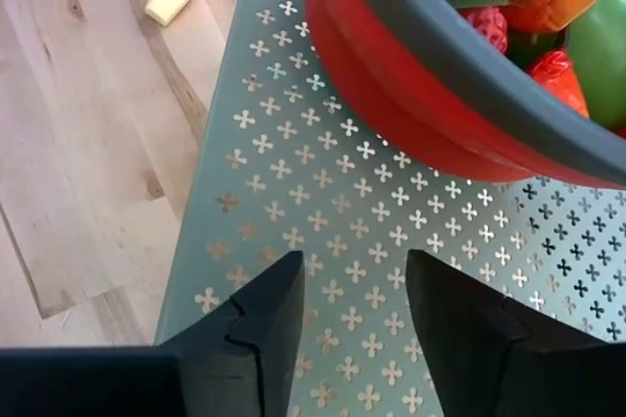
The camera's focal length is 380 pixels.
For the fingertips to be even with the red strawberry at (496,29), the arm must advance 0.7 centimeters.
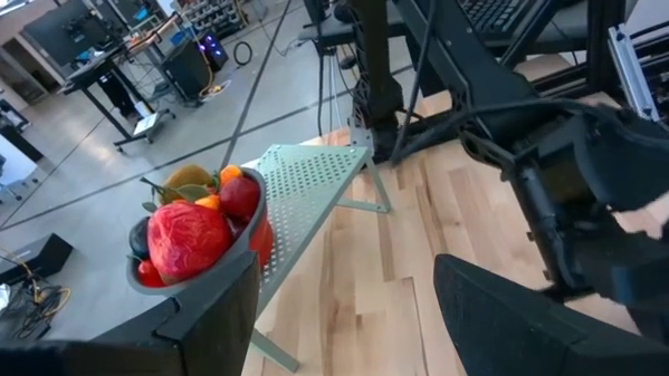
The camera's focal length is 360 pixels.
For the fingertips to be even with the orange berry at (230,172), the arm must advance 36.1 centimeters.
